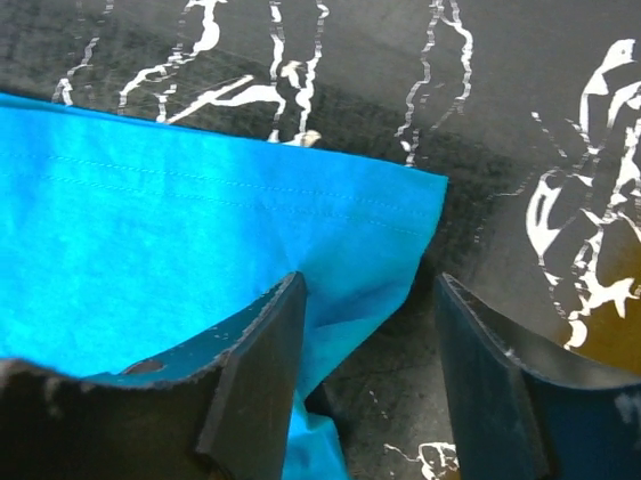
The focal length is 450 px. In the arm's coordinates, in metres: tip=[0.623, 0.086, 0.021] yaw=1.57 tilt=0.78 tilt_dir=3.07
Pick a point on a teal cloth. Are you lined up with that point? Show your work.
Teal cloth: at (145, 229)
Spot straight below the gripper: (363, 282)
Offset right in the picture ≈ -0.071 m
Offset up in the picture ≈ 0.019 m
Picture right, in the arm's axes = (cos(yaw), sin(yaw)) = (cos(1.57), sin(1.57)) = (0.001, 1.000)
Picture up, in the arm's axes = (-sin(yaw), cos(yaw)) = (-1.000, 0.001)
Move = offset right × picture right + offset up × picture up = -0.071 × (0.001, 1.000) + 0.019 × (-1.000, 0.001) = (-0.019, -0.071) m
Target = tip + move = (0.623, 0.086) + (-0.019, -0.071) = (0.604, 0.015) m
Length of the move = √((-0.019)² + (-0.071)²) = 0.073 m
Lined up (within 0.02 m)? 0.073 ≥ 0.02, so no
